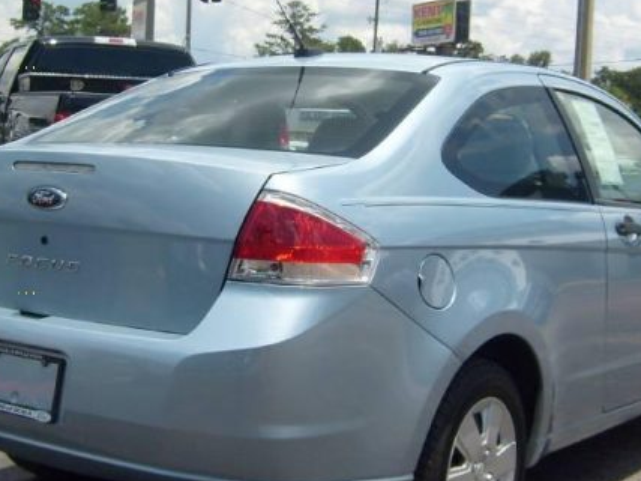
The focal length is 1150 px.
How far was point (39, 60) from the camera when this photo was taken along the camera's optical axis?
12.4 m

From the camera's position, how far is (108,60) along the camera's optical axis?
12.6 m

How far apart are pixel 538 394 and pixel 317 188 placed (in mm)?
1246

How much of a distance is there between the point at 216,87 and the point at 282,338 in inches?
61.0

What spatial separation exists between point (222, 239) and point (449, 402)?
86 cm

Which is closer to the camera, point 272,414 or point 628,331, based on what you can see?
point 272,414

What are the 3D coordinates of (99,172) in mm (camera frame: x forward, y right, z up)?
(3415, -656, 203)

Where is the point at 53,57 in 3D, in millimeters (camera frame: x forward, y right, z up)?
(12401, -2891, 1974)

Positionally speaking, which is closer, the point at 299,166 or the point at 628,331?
the point at 299,166

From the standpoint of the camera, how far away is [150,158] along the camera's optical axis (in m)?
3.40

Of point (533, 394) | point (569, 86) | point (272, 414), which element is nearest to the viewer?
point (272, 414)

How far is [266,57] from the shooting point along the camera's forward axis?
177 inches

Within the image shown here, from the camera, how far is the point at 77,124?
4306 millimetres

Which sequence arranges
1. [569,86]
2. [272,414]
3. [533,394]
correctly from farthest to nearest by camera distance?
1. [569,86]
2. [533,394]
3. [272,414]

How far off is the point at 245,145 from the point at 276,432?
1.11m

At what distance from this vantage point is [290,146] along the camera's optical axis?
375 centimetres

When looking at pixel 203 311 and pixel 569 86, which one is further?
pixel 569 86

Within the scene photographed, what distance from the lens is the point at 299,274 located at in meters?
3.12

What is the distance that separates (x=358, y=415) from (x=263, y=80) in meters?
1.57

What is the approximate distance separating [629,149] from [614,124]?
132mm

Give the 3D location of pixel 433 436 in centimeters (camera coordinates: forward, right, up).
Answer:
(341, 33, -58)

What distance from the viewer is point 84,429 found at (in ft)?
10.6

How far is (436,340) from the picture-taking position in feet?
11.0
